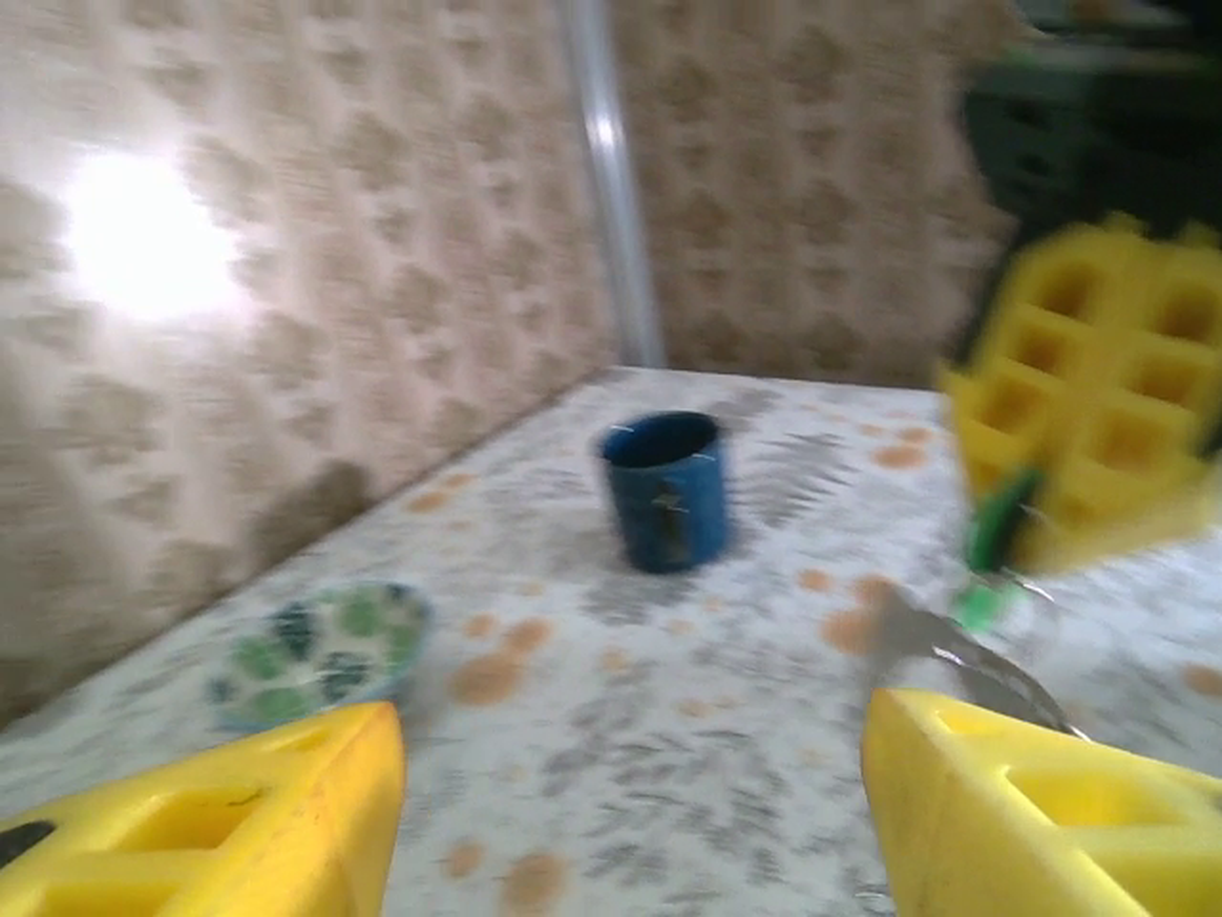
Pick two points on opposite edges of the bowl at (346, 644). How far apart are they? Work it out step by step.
Actual size ≈ 12.0 cm
Edges: (211, 679), (430, 627)
Apparent size = √((430 - 211)² + (679 - 627)²) = 225 px
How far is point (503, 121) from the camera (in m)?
0.761
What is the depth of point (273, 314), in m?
0.606
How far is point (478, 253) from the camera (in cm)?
76.1
